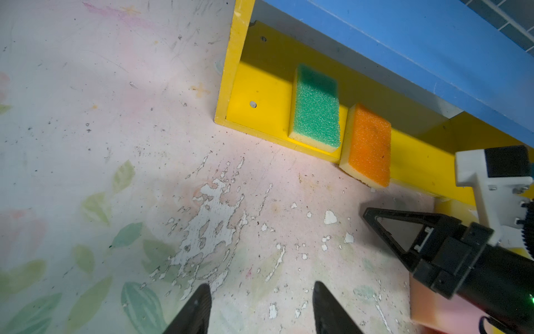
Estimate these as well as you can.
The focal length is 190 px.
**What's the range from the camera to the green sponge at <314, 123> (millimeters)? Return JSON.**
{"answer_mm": 248}

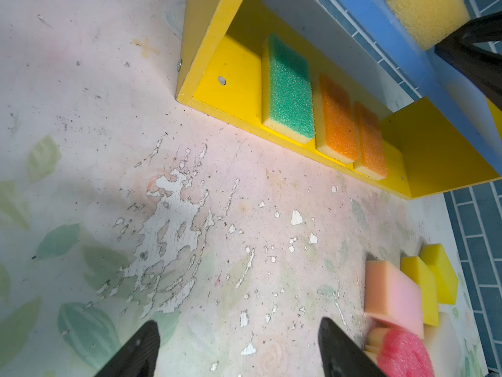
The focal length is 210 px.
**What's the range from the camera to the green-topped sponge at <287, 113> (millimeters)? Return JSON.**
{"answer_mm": 243}

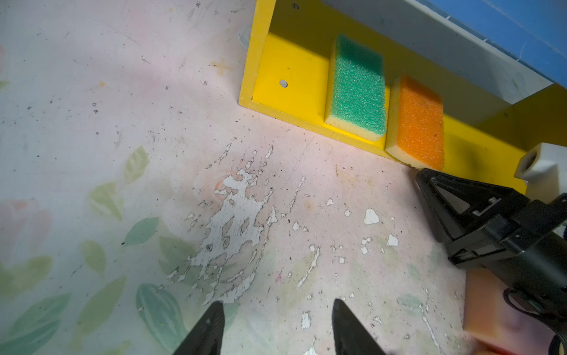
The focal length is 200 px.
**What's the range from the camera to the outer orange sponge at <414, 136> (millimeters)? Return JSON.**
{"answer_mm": 238}

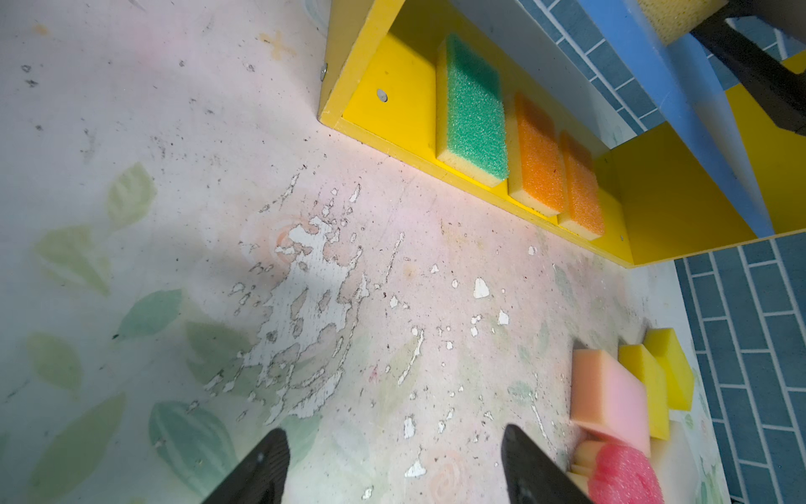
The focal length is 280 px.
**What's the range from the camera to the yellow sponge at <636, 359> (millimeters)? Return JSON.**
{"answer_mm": 349}

